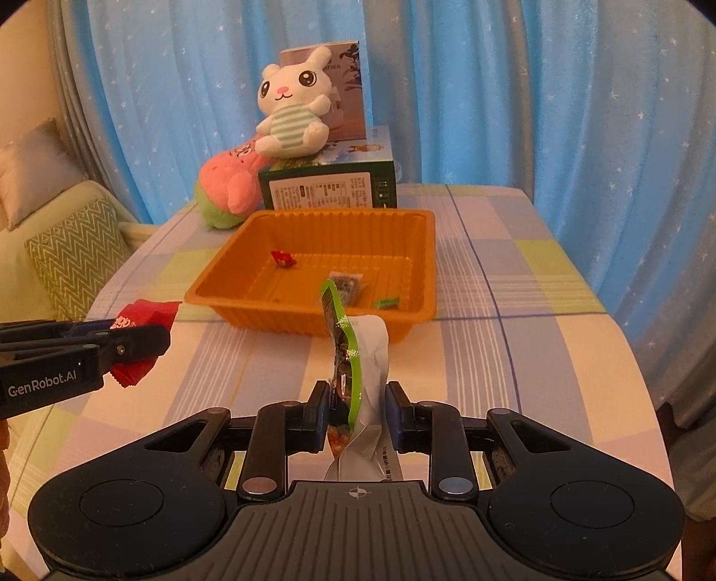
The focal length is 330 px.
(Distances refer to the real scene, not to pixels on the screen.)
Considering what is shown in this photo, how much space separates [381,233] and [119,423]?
1.376ft

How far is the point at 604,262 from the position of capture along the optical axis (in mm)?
657

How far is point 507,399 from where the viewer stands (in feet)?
0.964

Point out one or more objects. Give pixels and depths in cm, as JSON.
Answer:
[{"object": "green-edged snack packet", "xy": [347, 357], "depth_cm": 13.3}]

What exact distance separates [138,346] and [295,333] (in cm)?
24.5

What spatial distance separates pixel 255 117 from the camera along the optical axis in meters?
0.764

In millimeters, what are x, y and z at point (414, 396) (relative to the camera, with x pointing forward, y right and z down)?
(310, 55, 83)

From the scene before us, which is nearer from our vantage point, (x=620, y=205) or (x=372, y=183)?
(x=372, y=183)

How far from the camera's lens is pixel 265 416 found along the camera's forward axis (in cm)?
8.5

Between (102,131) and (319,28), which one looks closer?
(319,28)

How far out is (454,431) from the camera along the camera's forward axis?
0.079 metres

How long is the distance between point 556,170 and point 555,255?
0.324 meters

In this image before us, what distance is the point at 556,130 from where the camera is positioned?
55.1 cm

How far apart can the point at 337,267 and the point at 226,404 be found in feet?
0.782

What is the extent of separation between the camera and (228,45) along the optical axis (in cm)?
60.4

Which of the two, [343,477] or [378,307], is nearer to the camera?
[343,477]

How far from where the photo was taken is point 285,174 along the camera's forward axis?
45.1 cm

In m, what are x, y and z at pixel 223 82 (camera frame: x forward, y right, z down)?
(0.682, -0.350, -0.597)
